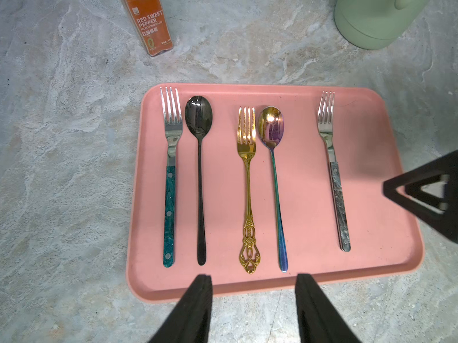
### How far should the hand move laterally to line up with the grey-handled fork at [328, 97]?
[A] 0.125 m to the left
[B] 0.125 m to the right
B

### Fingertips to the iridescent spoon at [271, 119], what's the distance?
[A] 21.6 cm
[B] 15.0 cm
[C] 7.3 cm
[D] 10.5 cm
A

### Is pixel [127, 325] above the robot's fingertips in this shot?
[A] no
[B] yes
A

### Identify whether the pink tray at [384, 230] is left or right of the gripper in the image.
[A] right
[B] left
A

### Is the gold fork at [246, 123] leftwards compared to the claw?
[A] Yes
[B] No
A

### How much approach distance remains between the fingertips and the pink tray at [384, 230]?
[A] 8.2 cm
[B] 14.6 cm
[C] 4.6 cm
B

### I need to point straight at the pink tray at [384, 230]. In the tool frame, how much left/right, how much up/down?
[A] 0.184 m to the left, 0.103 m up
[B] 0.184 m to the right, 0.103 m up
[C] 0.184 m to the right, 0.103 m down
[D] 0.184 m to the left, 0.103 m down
C

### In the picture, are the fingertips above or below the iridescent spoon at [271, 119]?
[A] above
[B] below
B

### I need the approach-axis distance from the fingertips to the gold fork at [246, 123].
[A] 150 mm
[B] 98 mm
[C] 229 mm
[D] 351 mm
C

